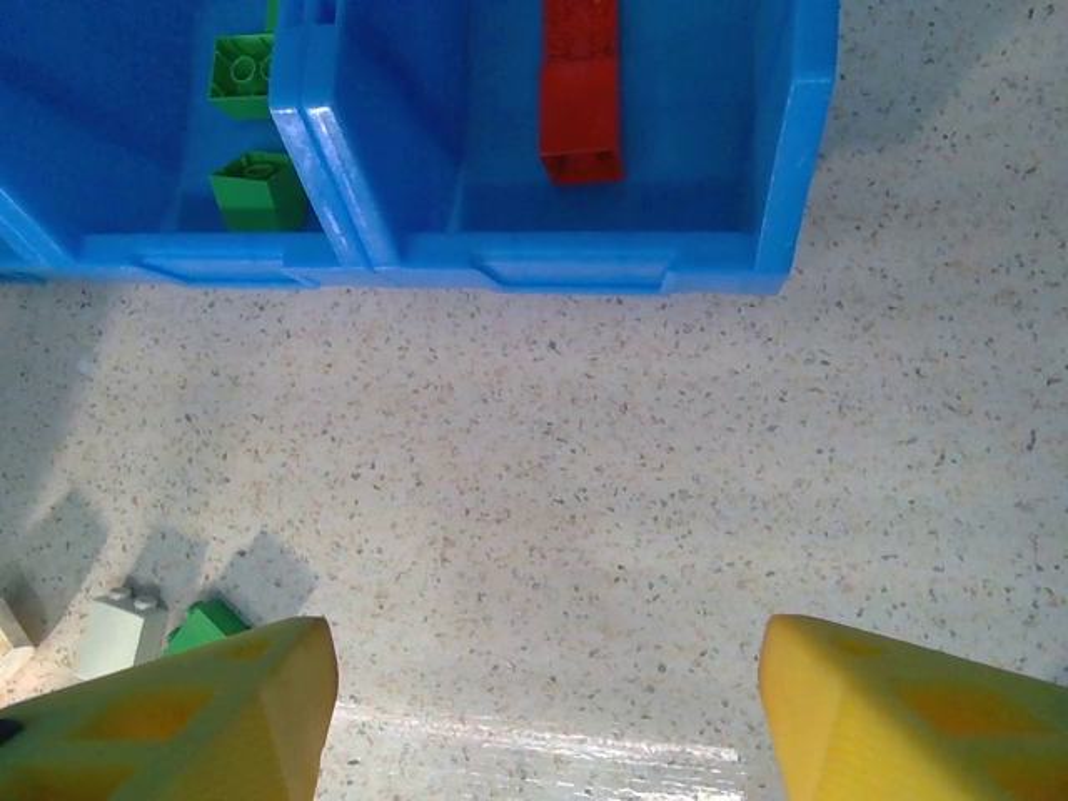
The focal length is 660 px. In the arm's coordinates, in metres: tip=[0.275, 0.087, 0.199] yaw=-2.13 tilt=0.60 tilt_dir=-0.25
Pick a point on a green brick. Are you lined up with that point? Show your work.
Green brick: pixel (242, 57)
Where the gripper would land, going straight down: (635, 535)
Gap right in the picture ~ -0.174 m
Gap up in the picture ~ 0.223 m
Picture right, in the arm's axes = (cos(yaw), sin(yaw)) = (cos(-2.13), sin(-2.13)) = (-0.531, -0.848)
Picture up, in the arm's axes = (-sin(yaw), cos(yaw)) = (0.848, -0.531)
Move = gap right * picture right + gap up * picture up = -0.174 * (-0.531, -0.848) + 0.223 * (0.848, -0.531) = (0.281, 0.029) m
New position = tip + move = (0.275, 0.087) + (0.281, 0.029) = (0.556, 0.116) m
Length of the move = sqrt(0.281**2 + 0.029**2) = 0.282 m
Lined up (within 0.02 m)? 0.282 >= 0.02, so no
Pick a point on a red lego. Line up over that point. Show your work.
Red lego: pixel (579, 149)
Where the gripper would land, going straight down: (635, 535)
Gap right in the picture ~ -0.015 m
Gap up in the picture ~ 0.154 m
Picture right, in the arm's axes = (cos(yaw), sin(yaw)) = (cos(-2.13), sin(-2.13)) = (-0.531, -0.848)
Picture up, in the arm's axes = (-sin(yaw), cos(yaw)) = (0.848, -0.531)
Move = gap right * picture right + gap up * picture up = -0.015 * (-0.531, -0.848) + 0.154 * (0.848, -0.531) = (0.139, -0.069) m
New position = tip + move = (0.275, 0.087) + (0.139, -0.069) = (0.414, 0.018) m
Length of the move = sqrt(0.139**2 + (-0.069)**2) = 0.155 m
Lined up before the move (within 0.02 m)? 0.155 >= 0.02, so no
